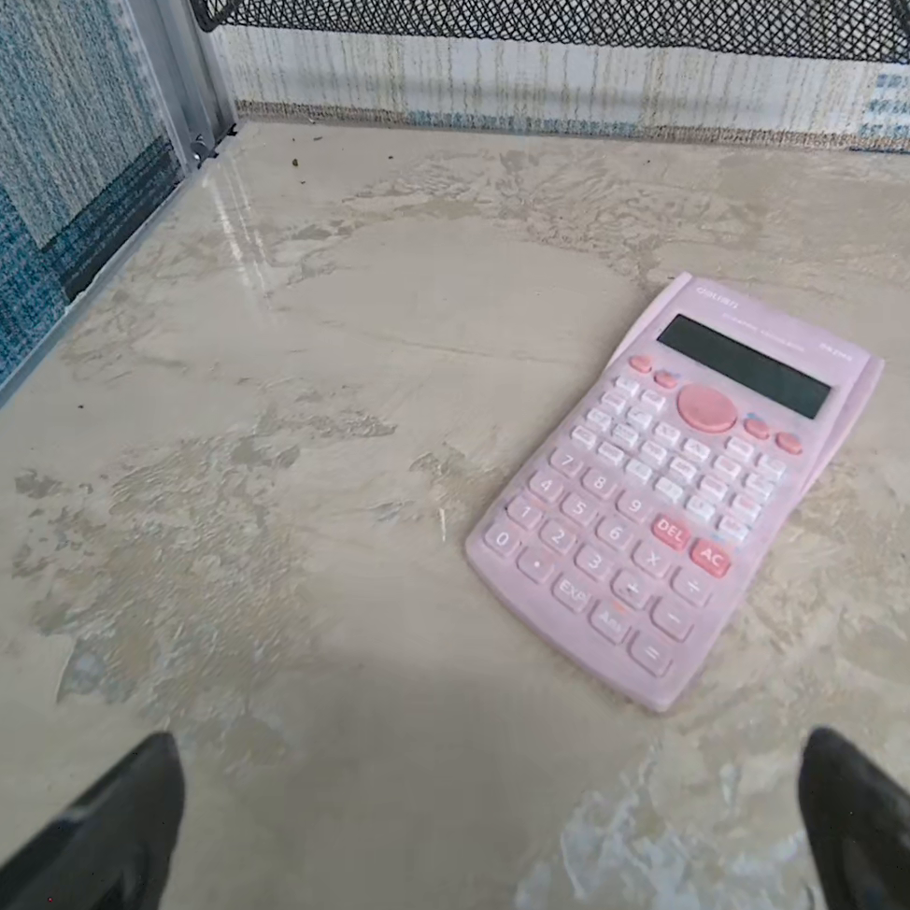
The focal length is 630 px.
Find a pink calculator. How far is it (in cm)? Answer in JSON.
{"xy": [619, 546], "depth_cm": 18.8}
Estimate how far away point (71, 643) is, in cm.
18.3
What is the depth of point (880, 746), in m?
0.16
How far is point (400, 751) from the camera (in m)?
0.16
